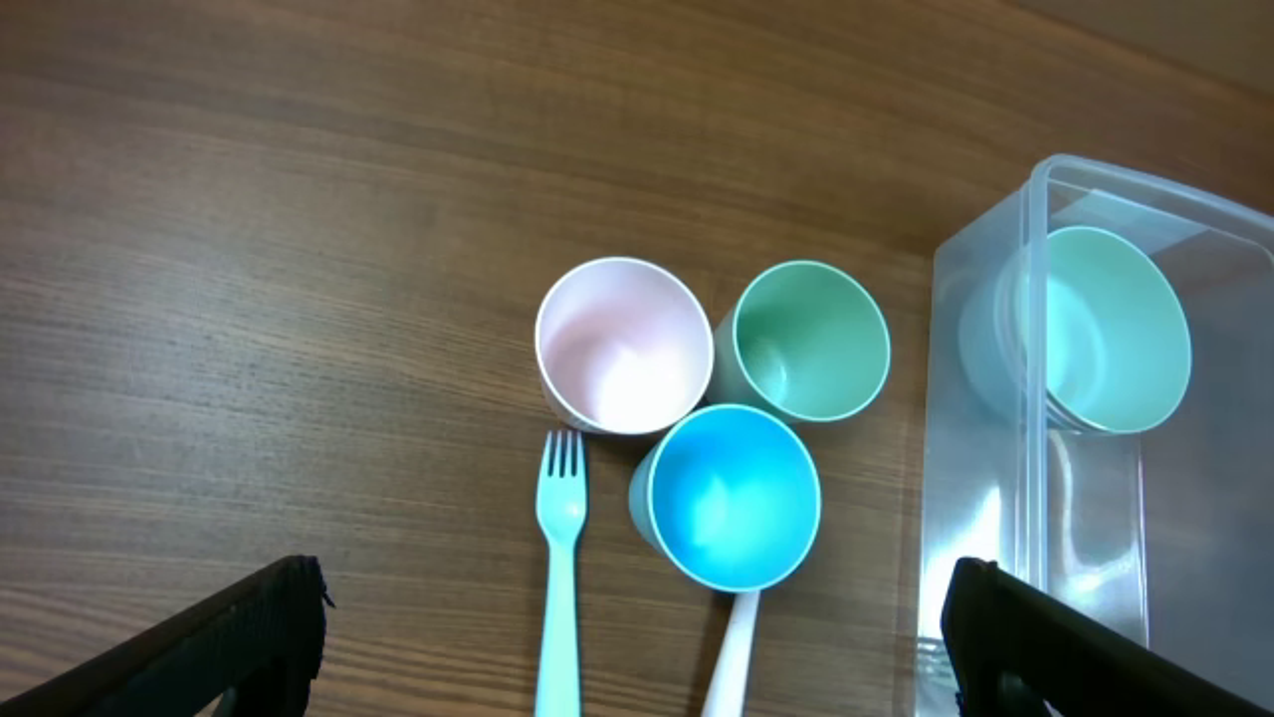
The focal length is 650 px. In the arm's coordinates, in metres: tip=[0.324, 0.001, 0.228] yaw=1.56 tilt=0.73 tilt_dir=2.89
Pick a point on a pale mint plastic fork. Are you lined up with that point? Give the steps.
Pale mint plastic fork: pixel (564, 486)
Going straight down, the gripper lands at: (532, 543)
Error right in the image: about 0.014 m
Error up in the image: about 0.028 m
Image right, in the arm's axes = (cos(yaw), sin(yaw)) = (cos(1.56), sin(1.56)) = (0.011, 1.000)
Image up, in the arm's axes = (-sin(yaw), cos(yaw)) = (-1.000, 0.011)
Move = error right * image right + error up * image up = 0.014 * (0.011, 1.000) + 0.028 * (-1.000, 0.011) = (-0.028, 0.014) m
Goal = tip + move = (0.324, 0.001) + (-0.028, 0.014) = (0.296, 0.015) m
Distance to move = sqrt((-0.028)^2 + 0.014^2) = 0.031 m
Lined up (within 0.02 m)? 0.031 >= 0.02, so no
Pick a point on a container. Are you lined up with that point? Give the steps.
Container: pixel (1121, 516)
Going straight down, the gripper lands at: (532, 543)
Error right in the image: about 0.371 m
Error up in the image: about 0.017 m
Image right, in the arm's axes = (cos(yaw), sin(yaw)) = (cos(1.56), sin(1.56)) = (0.011, 1.000)
Image up, in the arm's axes = (-sin(yaw), cos(yaw)) = (-1.000, 0.011)
Move = error right * image right + error up * image up = 0.371 * (0.011, 1.000) + 0.017 * (-1.000, 0.011) = (-0.013, 0.371) m
Goal = tip + move = (0.324, 0.001) + (-0.013, 0.371) = (0.311, 0.372) m
Distance to move = sqrt((-0.013)^2 + 0.371^2) = 0.371 m
Lined up (within 0.02 m)? 0.371 >= 0.02, so no
